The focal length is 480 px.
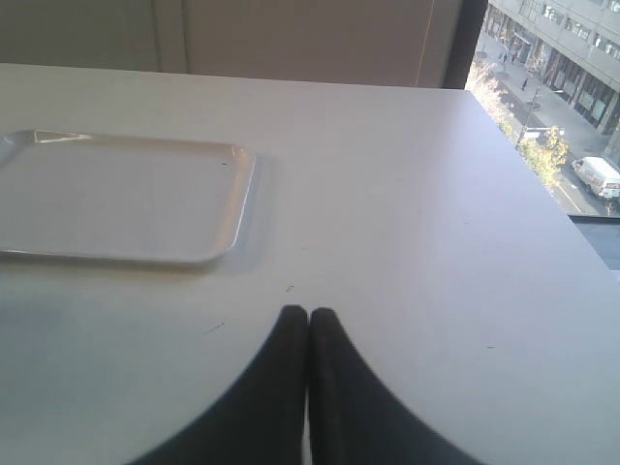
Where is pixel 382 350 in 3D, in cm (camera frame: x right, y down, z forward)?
(4.6, 8.5, 30.1)

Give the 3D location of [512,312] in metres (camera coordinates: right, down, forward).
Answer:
(0.142, 0.067, 0.333)

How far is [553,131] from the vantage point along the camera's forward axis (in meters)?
1.920

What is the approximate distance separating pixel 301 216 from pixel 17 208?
0.806 feet

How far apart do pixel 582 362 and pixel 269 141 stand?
1.200 ft

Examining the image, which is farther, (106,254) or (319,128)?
(319,128)

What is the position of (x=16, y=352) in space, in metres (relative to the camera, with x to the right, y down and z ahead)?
(-0.177, 0.083, 0.292)

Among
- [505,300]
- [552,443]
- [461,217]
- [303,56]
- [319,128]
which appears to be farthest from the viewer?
[303,56]

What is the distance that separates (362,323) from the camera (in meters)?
0.320

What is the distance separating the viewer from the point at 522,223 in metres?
0.423

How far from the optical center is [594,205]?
6.324 feet

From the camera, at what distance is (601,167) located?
6.182ft

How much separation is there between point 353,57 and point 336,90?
177 millimetres

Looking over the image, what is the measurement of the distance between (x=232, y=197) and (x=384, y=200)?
5.58 inches

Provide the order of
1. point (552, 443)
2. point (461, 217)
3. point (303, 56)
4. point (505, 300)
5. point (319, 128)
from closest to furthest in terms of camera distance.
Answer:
point (552, 443) → point (505, 300) → point (461, 217) → point (319, 128) → point (303, 56)

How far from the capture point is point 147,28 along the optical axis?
785mm

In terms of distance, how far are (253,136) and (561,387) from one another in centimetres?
39.1

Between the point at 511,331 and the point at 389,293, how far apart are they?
8.3cm

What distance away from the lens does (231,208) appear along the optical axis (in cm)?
42.5

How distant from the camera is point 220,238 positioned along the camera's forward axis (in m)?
0.388

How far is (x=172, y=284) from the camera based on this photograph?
0.344 meters

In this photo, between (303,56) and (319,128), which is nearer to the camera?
(319,128)

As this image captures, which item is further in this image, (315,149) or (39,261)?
(315,149)
